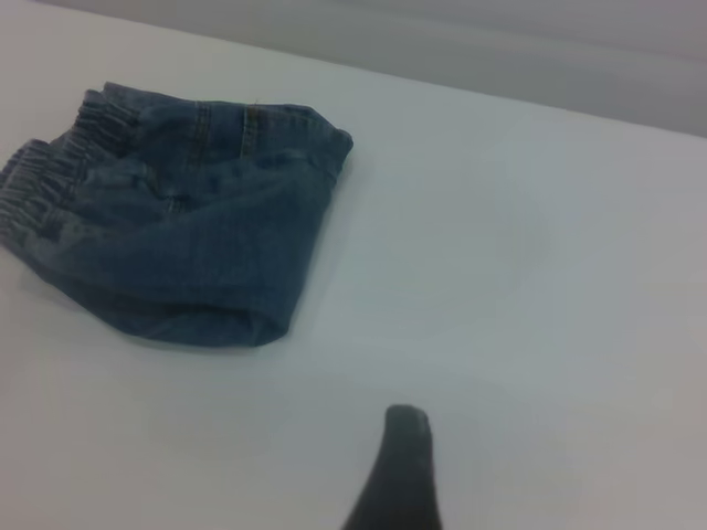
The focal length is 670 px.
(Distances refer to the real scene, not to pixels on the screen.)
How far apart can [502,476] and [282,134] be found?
1.148ft

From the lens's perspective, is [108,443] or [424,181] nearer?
[108,443]

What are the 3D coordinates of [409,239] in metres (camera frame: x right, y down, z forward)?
(0.056, -0.029, 0.598)

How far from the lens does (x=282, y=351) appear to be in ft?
1.69

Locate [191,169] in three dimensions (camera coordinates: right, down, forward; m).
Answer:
(-0.135, -0.089, 0.588)

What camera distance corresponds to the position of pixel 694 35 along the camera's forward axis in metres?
0.73

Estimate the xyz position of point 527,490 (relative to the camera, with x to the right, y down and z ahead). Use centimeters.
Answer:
(12.2, 14.9, 46.0)

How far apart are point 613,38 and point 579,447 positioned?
1.615 feet

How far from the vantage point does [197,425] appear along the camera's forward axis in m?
0.47

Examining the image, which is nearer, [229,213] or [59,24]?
[229,213]

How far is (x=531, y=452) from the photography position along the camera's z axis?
47.7 centimetres

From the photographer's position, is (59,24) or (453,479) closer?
(453,479)

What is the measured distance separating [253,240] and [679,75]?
0.55m

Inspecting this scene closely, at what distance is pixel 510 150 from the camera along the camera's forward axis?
68.7cm

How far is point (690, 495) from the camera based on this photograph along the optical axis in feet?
1.52

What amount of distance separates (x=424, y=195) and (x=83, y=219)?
30.3cm

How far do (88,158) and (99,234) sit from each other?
0.09 m

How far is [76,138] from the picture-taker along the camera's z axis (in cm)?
55.6

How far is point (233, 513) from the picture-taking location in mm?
438

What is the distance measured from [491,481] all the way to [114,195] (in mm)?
356

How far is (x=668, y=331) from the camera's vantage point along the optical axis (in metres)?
0.55
